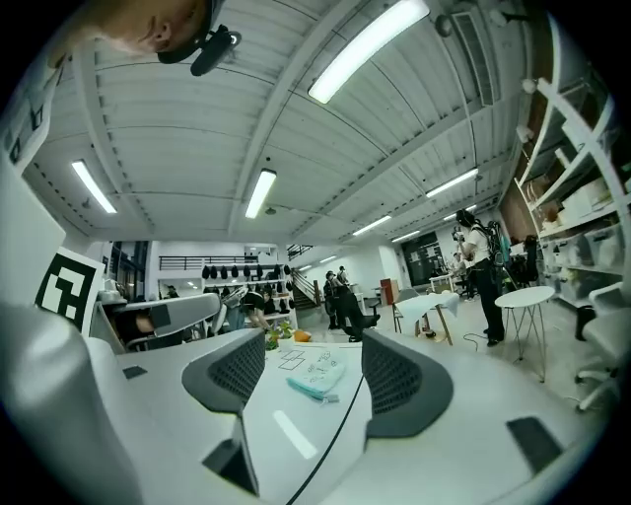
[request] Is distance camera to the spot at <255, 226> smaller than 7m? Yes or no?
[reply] yes
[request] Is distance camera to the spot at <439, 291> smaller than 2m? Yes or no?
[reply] no
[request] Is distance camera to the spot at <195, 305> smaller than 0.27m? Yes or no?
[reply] yes
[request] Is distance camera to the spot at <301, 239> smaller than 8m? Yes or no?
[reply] yes
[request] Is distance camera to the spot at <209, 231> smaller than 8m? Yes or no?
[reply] yes
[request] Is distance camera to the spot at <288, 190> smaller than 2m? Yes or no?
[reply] no
